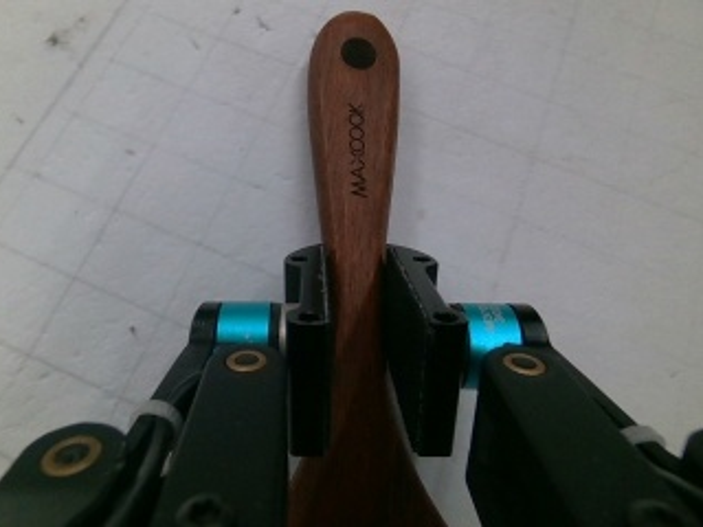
1. Would you say the surface at (504, 121) is behind the dark spoon at pixel (350, 165), depth-wise, from the camera's view? (yes/no)
Yes.
2. In this photo, does the surface at (302, 407) lie less than 10 centimetres from the point the shot was taken from? (yes/no)
Yes.
3. Where along the depth axis is the surface at (106, 282), counting from the camera? (Unit: centimetres) Number only.
11.0
4. Which of the surface at (337, 457) and the surface at (152, 185) is at the front, depth-wise?
surface at (337, 457)
